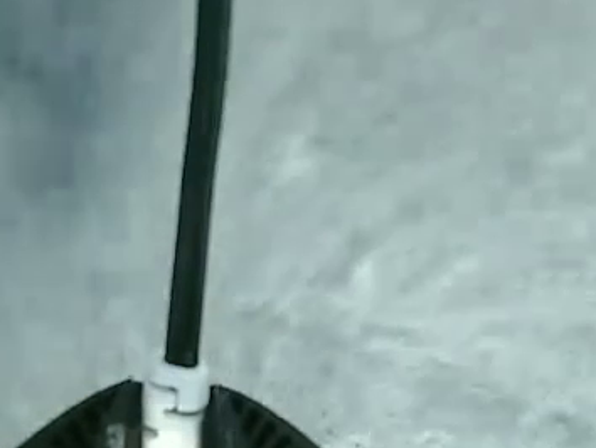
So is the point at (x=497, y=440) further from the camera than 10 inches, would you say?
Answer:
no
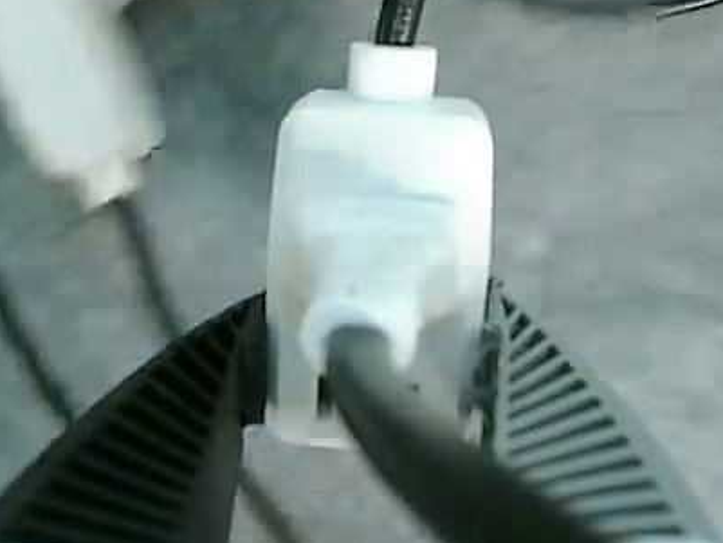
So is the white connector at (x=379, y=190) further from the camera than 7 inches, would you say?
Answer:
no
